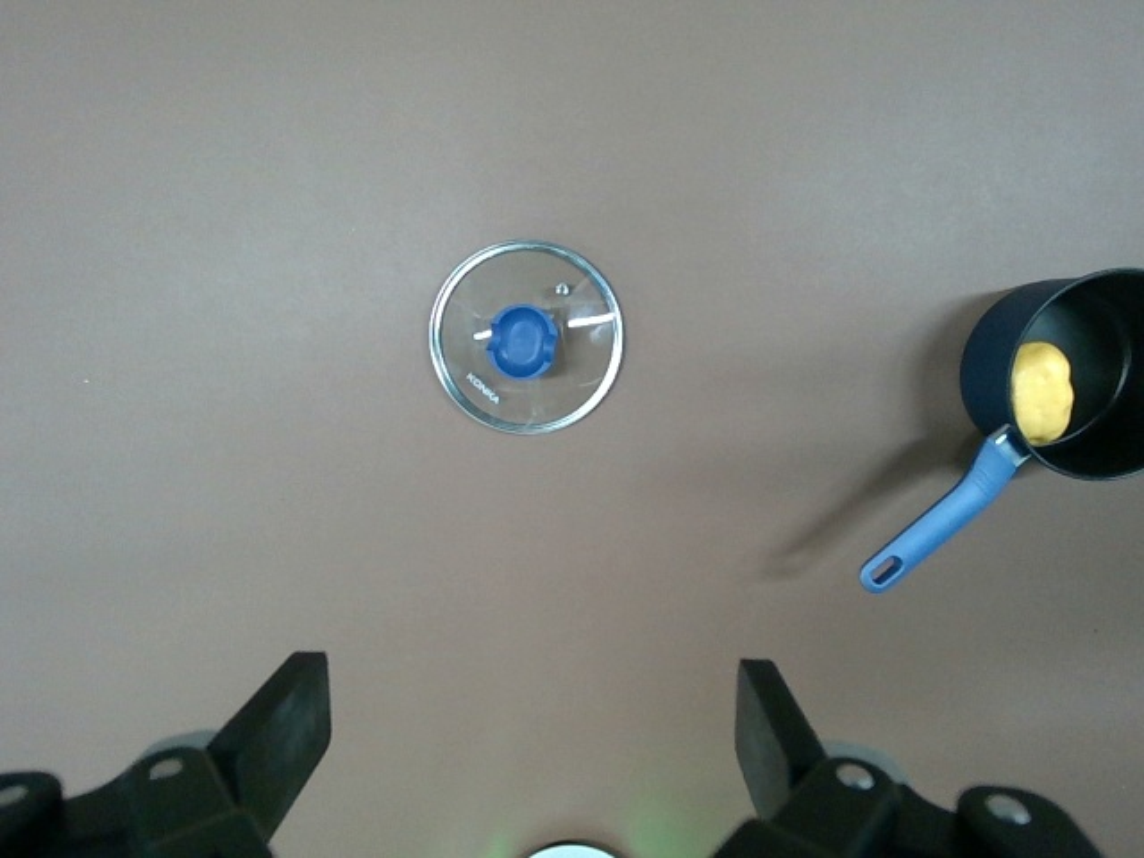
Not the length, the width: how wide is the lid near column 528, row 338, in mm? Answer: 170 millimeters
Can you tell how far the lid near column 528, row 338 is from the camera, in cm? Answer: 57.2 centimeters
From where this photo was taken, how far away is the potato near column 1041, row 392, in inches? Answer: 23.3 inches
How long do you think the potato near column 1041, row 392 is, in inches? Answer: 3.6 inches
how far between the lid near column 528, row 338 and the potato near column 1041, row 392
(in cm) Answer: 44.2 centimeters
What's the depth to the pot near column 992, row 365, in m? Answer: 0.573 meters
